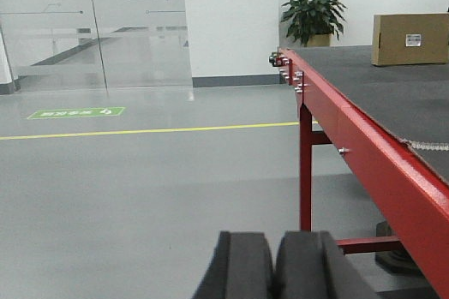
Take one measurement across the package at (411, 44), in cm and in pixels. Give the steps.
Real size ≈ 12.1 cm
Edges: (411, 13), (412, 63)
Size in pixels = √((412 - 411)² + (63 - 13)²) = 50 px
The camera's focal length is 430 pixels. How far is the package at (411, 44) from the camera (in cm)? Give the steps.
Distance = focal length × real size / size in pixels = 430 × 12.1 / 50 = 104.1 cm
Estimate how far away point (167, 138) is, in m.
2.908
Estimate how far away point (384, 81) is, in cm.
95.2
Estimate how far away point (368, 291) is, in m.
0.094
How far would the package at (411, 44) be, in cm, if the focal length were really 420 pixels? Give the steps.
Distance = focal length × real size / size in pixels = 420 × 12.1 / 50 = 101.6 cm
